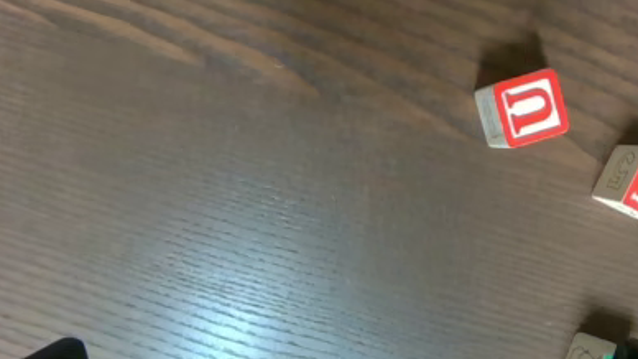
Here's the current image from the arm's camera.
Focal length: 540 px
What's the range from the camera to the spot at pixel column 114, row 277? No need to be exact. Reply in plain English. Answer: The camera is separated from the spot at pixel column 114, row 277 by 277mm.
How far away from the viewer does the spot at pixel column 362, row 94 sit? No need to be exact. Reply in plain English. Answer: The spot at pixel column 362, row 94 has a depth from the camera of 268mm.
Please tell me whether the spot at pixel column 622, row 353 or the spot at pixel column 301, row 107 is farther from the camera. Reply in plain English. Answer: Between the spot at pixel column 622, row 353 and the spot at pixel column 301, row 107, the one lying at greater depth is the spot at pixel column 301, row 107.
